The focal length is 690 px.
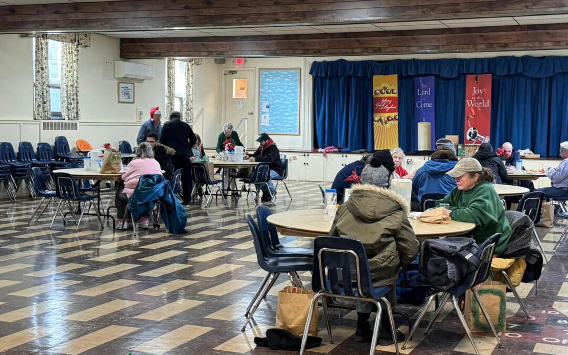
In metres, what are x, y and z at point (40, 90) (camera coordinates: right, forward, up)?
(-4.25, 12.12, 1.52)

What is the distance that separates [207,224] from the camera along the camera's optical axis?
8.97 m

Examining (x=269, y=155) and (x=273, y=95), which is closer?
(x=269, y=155)

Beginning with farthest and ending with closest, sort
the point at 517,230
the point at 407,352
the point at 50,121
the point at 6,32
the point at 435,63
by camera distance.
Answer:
the point at 435,63 > the point at 50,121 > the point at 6,32 > the point at 517,230 > the point at 407,352

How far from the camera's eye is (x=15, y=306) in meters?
4.89

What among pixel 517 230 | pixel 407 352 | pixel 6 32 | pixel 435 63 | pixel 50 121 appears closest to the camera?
pixel 407 352

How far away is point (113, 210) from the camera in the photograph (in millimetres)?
10148

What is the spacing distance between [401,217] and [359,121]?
488 inches

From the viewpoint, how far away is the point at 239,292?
17.9ft

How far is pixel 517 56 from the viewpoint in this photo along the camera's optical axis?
14539mm

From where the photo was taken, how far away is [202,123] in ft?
55.3

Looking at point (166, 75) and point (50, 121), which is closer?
point (50, 121)

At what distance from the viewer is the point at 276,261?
181 inches

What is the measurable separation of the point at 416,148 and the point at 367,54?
3.63 meters

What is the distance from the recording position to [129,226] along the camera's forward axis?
859 centimetres

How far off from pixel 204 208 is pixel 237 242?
2888mm

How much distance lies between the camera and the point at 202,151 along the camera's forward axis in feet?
42.9

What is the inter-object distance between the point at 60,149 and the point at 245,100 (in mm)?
6157

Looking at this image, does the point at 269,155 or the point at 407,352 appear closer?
the point at 407,352

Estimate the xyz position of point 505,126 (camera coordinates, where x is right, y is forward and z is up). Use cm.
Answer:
(475, 1485, 109)

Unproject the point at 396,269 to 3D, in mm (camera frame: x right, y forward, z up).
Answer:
(640, 3934, -522)

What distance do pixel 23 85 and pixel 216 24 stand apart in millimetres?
4344

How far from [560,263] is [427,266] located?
3.40m
